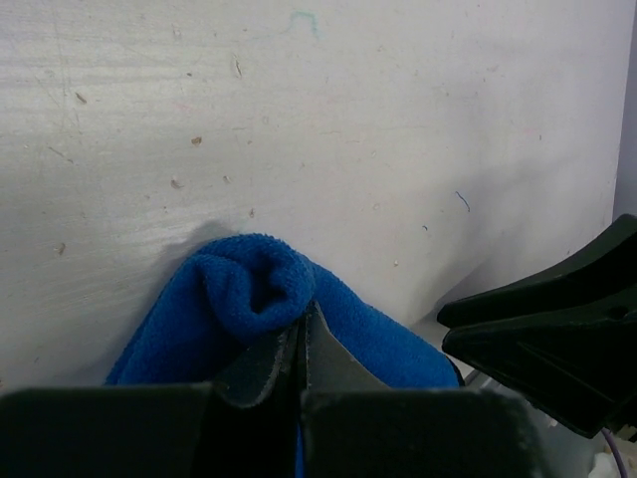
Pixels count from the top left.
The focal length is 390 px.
- Report the depth value at the blue towel at [249, 289].
- Estimated at 12.2 cm.
- what is distance of the surface at [127, 60] to the camera
- Somewhere near 10.7 cm.
- Please determine how far apart the blue towel at [249, 289] and the surface at [306, 243] are.
- 4.5 cm
